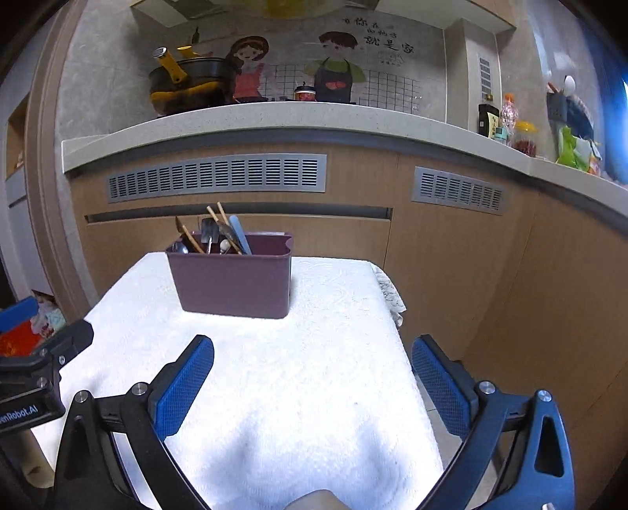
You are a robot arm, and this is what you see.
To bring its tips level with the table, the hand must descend 14.2 cm.
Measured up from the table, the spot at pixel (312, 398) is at 0.0 cm.
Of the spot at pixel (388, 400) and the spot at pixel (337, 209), the spot at pixel (388, 400) is lower.
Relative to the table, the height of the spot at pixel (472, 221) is 11.6 cm.
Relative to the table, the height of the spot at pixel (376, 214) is 10.2 cm.
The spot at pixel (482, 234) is 8.8 cm above the table.
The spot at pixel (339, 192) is 14.6 cm above the table.
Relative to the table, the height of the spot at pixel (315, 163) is 20.5 cm.
